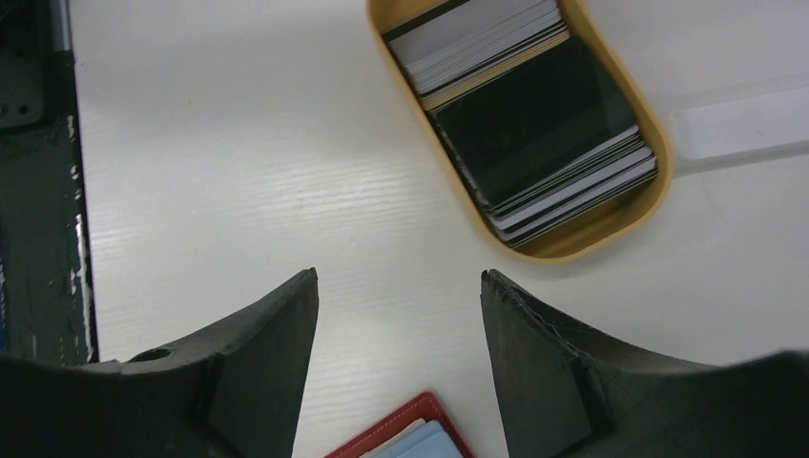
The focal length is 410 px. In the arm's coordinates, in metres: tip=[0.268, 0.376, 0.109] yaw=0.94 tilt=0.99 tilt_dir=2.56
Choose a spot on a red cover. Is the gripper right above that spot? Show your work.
Red cover: at (423, 407)
Where the gripper would land: (412, 275)
Offset right in the picture ≈ 0.005 m
Offset up in the picture ≈ -0.075 m
Picture right, in the arm's axes = (cos(yaw), sin(yaw)) = (cos(0.94), sin(0.94)) = (0.590, 0.808)
Picture up, in the arm's axes = (-sin(yaw), cos(yaw)) = (-0.808, 0.590)
Move = offset right × picture right + offset up × picture up = 0.005 × (0.590, 0.808) + (-0.075) × (-0.808, 0.590) = (0.064, -0.040) m
New position = tip + move = (0.268, 0.376) + (0.064, -0.040) = (0.332, 0.336) m
Length of the move = √(0.064² + (-0.040)²) = 0.075 m
Lined up (within 0.02 m)? 0.075 ≥ 0.02, so no
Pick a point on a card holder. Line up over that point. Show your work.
Card holder: at (613, 218)
Where the gripper would land: (412, 275)
Offset right in the picture ≈ 0.104 m
Offset up in the picture ≈ 0.029 m
Picture right, in the arm's axes = (cos(yaw), sin(yaw)) = (cos(0.94), sin(0.94)) = (0.590, 0.808)
Picture up, in the arm's axes = (-sin(yaw), cos(yaw)) = (-0.808, 0.590)
Move = offset right × picture right + offset up × picture up = 0.104 × (0.590, 0.808) + 0.029 × (-0.808, 0.590) = (0.038, 0.101) m
New position = tip + move = (0.268, 0.376) + (0.038, 0.101) = (0.306, 0.477) m
Length of the move = √(0.038² + 0.101²) = 0.108 m
Lined up to begin with (within 0.02 m)? 0.108 ≥ 0.02, so no
